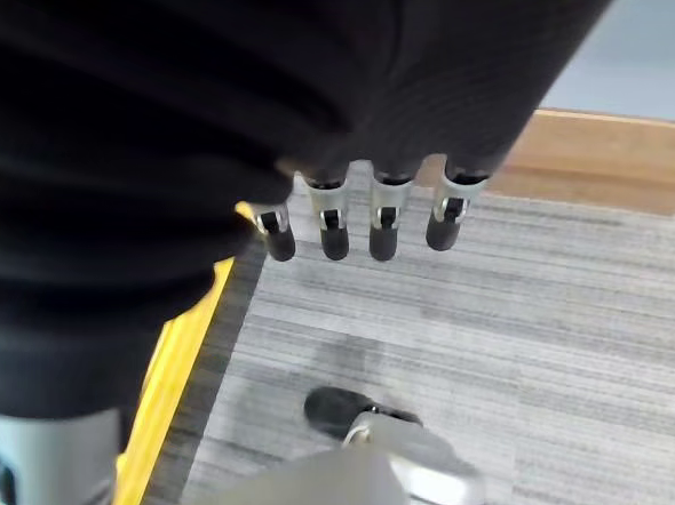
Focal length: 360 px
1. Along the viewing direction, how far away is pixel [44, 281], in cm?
6 centimeters
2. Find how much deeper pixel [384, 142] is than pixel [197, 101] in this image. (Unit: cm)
4 centimeters
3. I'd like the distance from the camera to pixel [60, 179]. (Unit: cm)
6 centimeters
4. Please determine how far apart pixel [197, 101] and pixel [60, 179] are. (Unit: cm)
3 centimeters
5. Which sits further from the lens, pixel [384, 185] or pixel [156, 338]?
pixel [384, 185]
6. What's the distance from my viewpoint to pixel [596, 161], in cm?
56 centimeters
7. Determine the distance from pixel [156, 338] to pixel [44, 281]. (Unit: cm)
2 centimeters
